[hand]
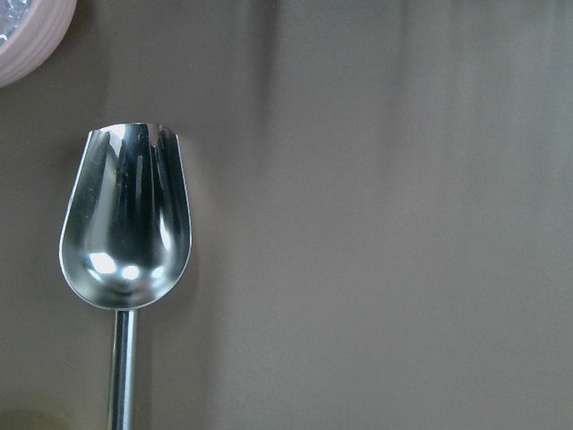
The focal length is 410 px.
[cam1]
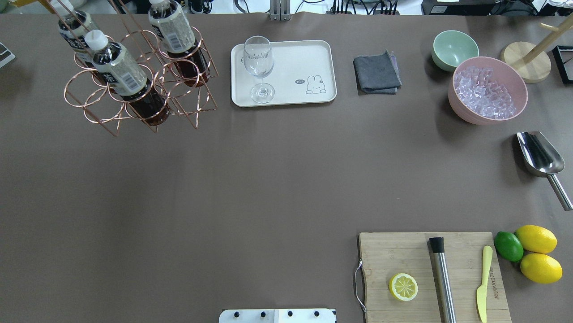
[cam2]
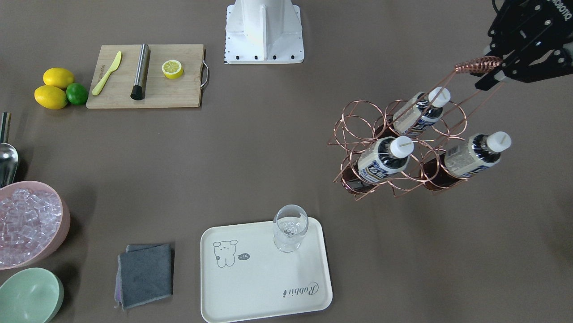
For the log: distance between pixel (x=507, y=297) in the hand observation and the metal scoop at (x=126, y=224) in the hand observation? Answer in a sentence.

The vector from pixel (x=507, y=297) in the hand observation to the metal scoop at (x=126, y=224) in the hand observation has a length of 12.8 inches.

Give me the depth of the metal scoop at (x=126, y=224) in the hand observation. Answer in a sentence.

The photo places the metal scoop at (x=126, y=224) in the hand observation at a depth of 12.7 inches.

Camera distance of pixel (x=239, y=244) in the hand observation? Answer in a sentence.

Pixel (x=239, y=244) in the hand observation is at a depth of 13.9 inches.

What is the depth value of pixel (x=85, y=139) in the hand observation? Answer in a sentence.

Measured from the camera, pixel (x=85, y=139) in the hand observation is 13.6 inches away.

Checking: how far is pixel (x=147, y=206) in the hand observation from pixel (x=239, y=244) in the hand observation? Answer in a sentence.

Pixel (x=239, y=244) in the hand observation lies at a distance from pixel (x=147, y=206) in the hand observation of about 3.2 inches.

